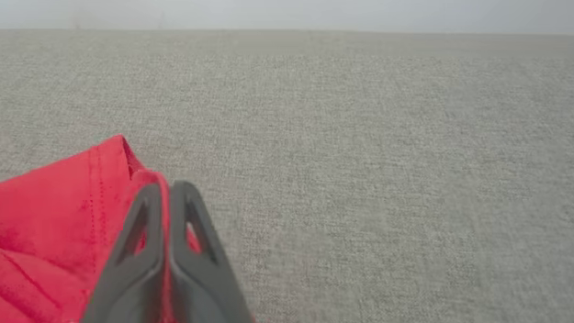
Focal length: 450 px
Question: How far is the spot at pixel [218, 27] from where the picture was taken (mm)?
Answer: 531 millimeters.

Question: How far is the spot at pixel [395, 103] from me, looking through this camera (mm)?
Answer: 284 millimeters.

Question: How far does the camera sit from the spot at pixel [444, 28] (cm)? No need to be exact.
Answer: 54 centimeters.

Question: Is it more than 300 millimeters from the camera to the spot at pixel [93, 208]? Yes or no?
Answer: No.

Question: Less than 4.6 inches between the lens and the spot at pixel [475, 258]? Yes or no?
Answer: No.

